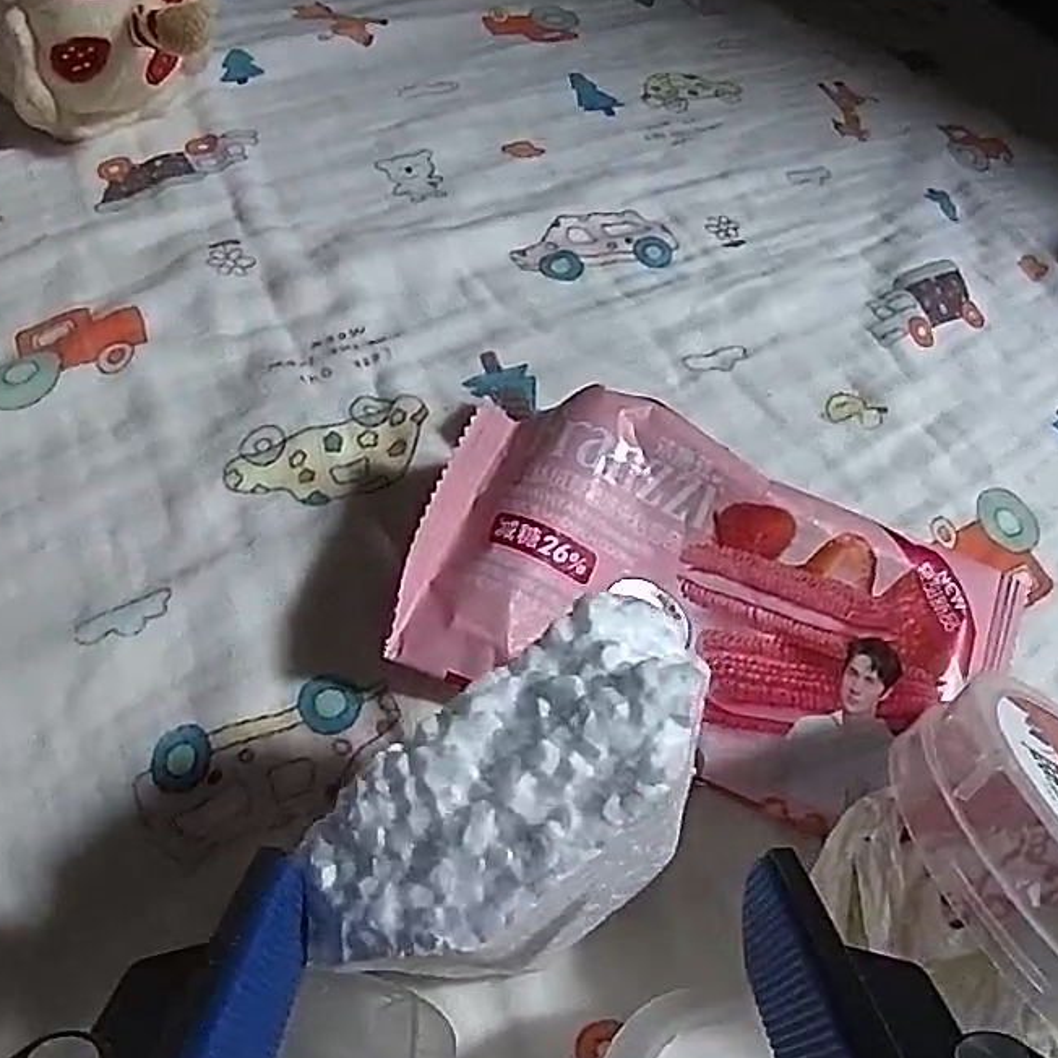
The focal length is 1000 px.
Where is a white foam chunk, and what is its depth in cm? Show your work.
Location: (524, 807)
Edge pixels: (321, 961), (705, 675)
Size in pixels = √((705 - 321)² + (961 - 675)²) = 479 px
Actual size ≈ 5.9 cm
Depth = focal length · actual size / size in pixels = 1000 · 5.9 / 479 = 12.3 cm
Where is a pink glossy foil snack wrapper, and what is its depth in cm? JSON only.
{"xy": [831, 623], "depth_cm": 20.2}
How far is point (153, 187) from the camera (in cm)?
26.8
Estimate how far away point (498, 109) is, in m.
0.315
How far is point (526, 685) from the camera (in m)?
0.125
